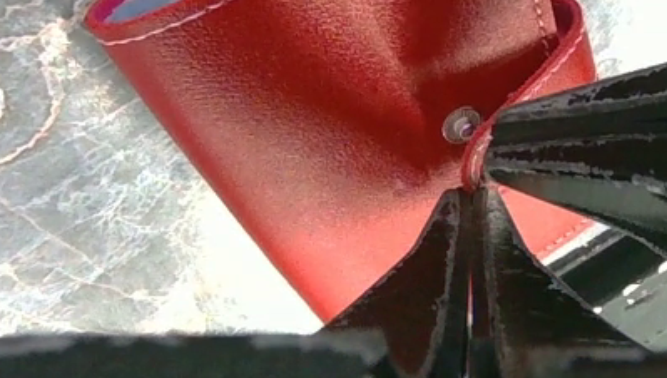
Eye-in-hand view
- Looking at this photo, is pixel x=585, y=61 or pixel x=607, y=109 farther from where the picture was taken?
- Of pixel x=585, y=61 and pixel x=607, y=109, the one sitting further away is pixel x=585, y=61.
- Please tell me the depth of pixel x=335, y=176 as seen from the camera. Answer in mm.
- The camera's distance to pixel x=335, y=176 comes out to 143mm.
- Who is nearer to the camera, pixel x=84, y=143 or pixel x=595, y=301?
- Out of pixel x=84, y=143 and pixel x=595, y=301, closest to the camera is pixel x=84, y=143.
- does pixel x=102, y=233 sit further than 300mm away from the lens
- no
